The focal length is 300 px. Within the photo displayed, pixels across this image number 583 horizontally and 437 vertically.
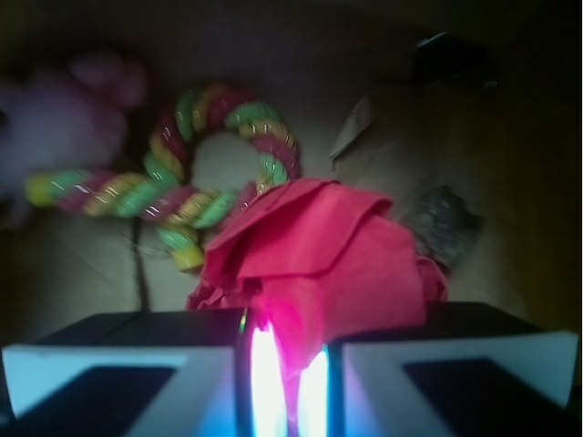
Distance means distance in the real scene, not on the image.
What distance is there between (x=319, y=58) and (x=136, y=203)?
106 mm

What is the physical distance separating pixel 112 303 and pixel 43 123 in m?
0.09

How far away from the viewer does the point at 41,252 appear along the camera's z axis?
0.485 feet

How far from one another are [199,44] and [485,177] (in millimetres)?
139

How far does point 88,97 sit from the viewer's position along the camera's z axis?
0.11 m

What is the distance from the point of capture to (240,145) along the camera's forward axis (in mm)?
152

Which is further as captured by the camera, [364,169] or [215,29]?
[364,169]

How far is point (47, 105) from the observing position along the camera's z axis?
4.08 inches

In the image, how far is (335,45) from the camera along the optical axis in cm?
13.6

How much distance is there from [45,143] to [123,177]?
0.03 metres

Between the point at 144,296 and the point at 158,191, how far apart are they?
0.193 ft

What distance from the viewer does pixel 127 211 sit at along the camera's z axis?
0.12 meters

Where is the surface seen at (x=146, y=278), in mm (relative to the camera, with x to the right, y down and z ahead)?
(-65, 28, 147)

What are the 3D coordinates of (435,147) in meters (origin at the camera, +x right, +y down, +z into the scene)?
(0.075, -0.035, 0.139)

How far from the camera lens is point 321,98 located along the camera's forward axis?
0.15 metres

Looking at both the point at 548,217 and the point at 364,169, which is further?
the point at 364,169

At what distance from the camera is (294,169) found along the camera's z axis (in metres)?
0.14

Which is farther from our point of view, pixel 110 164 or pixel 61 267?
pixel 61 267

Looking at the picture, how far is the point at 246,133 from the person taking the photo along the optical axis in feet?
0.46

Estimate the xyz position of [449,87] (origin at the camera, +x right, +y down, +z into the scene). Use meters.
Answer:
(0.079, -0.062, 0.133)

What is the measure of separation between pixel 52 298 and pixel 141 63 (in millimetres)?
123
